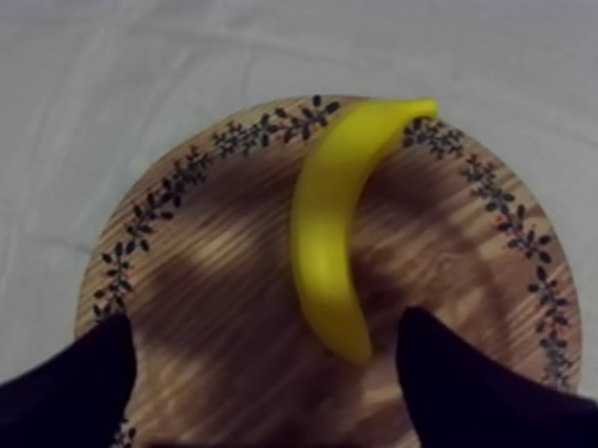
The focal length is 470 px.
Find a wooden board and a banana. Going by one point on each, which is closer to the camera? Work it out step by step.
Wooden board: pixel (216, 274), depth ≈ 26.5 cm
Banana: pixel (325, 225), depth ≈ 22.7 cm
Compare the depths: 22.7 < 26.5
Closer to the camera: banana
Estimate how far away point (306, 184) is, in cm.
23.1
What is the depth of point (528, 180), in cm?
25.7
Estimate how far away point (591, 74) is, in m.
0.26
